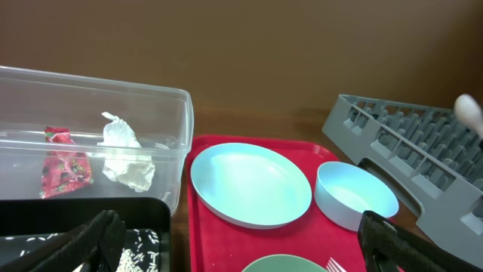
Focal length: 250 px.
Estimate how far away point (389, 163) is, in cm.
44.6
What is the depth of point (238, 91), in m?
0.623
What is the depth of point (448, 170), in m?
0.360
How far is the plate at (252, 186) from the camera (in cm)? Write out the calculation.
Actual size: about 18.1 cm
Edges: (192, 166), (308, 205)
Size in the image = sqrt((308 - 192)^2 + (205 - 166)^2) = 122 px
Distance = focal length * actual size / size in the image = 250 * 18.1 / 122 = 37.1 cm
